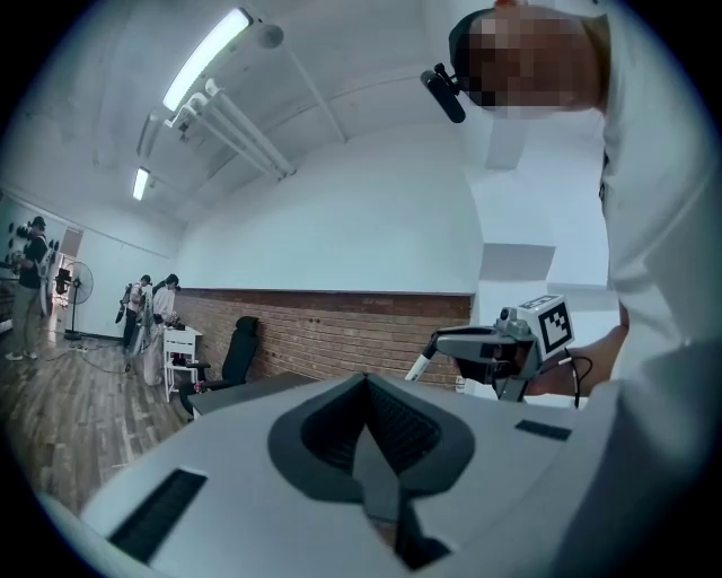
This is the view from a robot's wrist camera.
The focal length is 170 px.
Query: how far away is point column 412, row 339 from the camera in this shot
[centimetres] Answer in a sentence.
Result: The estimated depth of point column 412, row 339 from the camera is 103.9 cm.
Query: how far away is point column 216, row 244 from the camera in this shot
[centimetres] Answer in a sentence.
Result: The estimated depth of point column 216, row 244 from the camera is 200.3 cm.
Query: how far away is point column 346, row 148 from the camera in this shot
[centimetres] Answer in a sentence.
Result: The estimated depth of point column 346, row 148 from the camera is 145.5 cm.
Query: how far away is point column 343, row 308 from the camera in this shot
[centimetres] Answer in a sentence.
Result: The estimated depth of point column 343, row 308 from the camera is 124.2 cm.
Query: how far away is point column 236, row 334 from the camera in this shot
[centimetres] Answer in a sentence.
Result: The estimated depth of point column 236, row 334 from the camera is 145.6 cm.
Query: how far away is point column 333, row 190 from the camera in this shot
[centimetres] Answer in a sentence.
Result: The estimated depth of point column 333, row 190 from the camera is 136.2 cm.
